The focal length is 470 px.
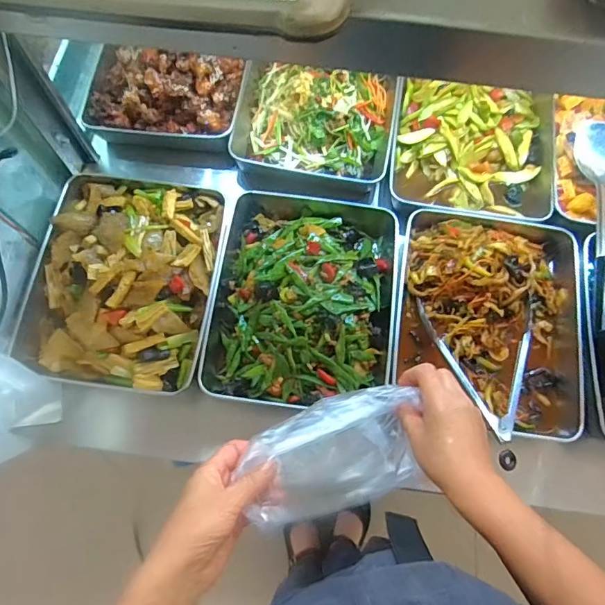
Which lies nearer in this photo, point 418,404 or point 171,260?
point 418,404

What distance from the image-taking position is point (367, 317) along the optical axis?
627 millimetres

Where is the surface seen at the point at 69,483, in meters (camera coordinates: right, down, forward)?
(-0.674, 0.522, 1.353)

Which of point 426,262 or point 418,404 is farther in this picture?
point 426,262

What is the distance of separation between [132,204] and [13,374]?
274 millimetres

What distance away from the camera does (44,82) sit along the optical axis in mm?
608

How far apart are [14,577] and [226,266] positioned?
1181 millimetres

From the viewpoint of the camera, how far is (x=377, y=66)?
1.042 feet

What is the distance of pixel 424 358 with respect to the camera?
650mm

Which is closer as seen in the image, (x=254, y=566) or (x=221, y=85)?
(x=221, y=85)

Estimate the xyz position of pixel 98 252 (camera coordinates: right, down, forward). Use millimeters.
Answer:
(-271, -66, 624)

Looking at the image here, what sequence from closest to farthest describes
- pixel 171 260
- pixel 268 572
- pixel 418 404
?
pixel 418 404 → pixel 171 260 → pixel 268 572

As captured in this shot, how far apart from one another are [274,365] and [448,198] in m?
0.376

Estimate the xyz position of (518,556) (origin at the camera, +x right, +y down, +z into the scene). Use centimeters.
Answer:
(17.8, 20.9, 38.6)

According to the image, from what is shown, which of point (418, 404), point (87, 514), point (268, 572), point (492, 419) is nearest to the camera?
point (418, 404)

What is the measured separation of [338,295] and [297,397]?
145 millimetres

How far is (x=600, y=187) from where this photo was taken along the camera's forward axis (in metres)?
0.689

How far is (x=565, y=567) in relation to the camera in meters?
0.372

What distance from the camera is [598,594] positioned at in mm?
357

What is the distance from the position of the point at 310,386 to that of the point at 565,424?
33.6 centimetres

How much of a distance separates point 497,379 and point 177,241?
1.568ft

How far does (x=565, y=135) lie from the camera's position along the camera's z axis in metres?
0.745

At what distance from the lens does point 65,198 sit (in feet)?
2.249
